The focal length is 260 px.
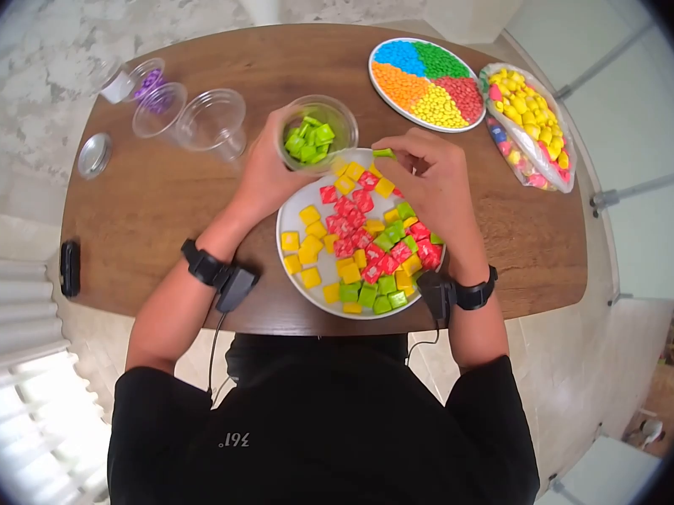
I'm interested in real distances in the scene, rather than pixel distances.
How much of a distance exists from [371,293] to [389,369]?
27.2 cm

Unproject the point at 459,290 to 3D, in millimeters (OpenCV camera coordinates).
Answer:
(147, 47, 285)

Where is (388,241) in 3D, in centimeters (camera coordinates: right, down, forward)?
(6.5, -1.4, 32.6)

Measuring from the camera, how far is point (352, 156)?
0.345m

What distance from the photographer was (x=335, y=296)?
1.088ft

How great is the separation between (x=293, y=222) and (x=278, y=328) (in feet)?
0.989

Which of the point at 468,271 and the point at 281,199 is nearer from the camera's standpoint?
the point at 468,271

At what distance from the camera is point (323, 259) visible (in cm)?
33.9

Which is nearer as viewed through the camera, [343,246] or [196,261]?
[196,261]

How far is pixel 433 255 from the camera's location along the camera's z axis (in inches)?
13.13

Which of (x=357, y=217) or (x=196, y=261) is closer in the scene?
(x=196, y=261)

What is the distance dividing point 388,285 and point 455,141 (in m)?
0.274

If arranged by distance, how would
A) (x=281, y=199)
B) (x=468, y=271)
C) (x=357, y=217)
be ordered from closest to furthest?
(x=468, y=271), (x=281, y=199), (x=357, y=217)

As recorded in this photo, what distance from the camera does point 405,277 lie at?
332 mm

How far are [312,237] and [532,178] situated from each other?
0.419m

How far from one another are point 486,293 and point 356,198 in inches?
8.25

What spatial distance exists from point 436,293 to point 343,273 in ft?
0.393

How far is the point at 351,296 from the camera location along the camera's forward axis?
0.327m

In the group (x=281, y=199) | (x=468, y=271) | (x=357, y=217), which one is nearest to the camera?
(x=468, y=271)

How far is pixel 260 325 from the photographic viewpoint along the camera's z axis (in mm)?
551

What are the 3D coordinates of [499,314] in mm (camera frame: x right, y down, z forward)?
(227, 87, 303)

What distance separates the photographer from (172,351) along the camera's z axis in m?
0.282

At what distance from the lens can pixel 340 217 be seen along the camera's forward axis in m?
0.337
